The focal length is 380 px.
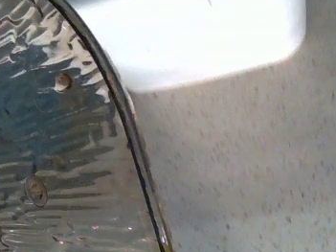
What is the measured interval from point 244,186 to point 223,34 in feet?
0.433

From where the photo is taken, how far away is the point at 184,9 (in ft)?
0.701

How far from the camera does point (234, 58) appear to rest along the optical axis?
0.997ft

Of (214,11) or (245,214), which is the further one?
(245,214)

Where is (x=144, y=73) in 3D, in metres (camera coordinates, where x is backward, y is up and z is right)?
(-0.321, 0.044, -0.020)

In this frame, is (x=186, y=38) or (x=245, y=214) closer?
(x=186, y=38)

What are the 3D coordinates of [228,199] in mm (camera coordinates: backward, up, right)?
(-319, -64, 52)

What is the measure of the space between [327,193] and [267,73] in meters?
0.114

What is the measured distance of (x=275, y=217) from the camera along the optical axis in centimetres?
30.0

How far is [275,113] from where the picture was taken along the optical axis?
0.320 m

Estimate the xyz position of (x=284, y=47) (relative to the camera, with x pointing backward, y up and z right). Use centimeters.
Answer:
(-30.2, 6.3, 9.4)

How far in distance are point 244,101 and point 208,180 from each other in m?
0.077

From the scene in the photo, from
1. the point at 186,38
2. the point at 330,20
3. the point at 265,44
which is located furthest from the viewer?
the point at 330,20

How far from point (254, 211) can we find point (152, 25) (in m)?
0.173

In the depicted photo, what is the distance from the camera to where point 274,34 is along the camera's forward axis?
271mm

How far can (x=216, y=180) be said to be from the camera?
32.7cm

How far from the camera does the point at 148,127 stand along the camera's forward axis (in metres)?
0.365

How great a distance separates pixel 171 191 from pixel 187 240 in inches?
1.80

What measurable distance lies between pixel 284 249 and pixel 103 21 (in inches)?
8.55

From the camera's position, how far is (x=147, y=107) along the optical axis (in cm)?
37.0

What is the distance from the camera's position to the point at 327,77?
31.1 cm

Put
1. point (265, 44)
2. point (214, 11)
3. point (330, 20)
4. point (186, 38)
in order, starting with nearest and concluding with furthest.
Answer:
point (214, 11)
point (186, 38)
point (265, 44)
point (330, 20)
